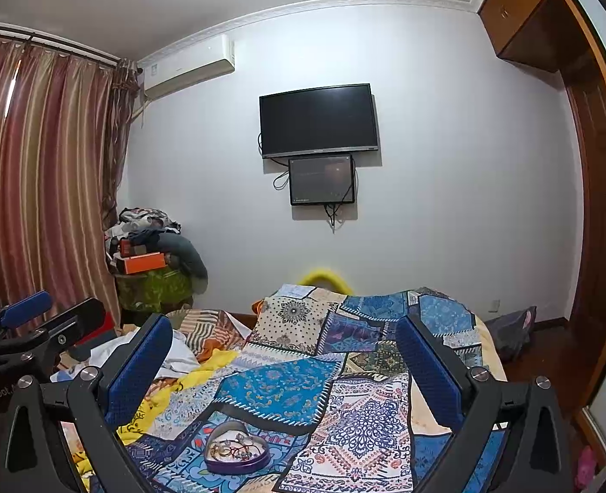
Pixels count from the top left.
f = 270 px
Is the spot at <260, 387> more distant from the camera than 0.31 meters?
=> yes
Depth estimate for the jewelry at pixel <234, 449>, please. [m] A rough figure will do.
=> 0.3
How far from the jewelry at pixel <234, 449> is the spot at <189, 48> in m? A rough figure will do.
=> 2.4
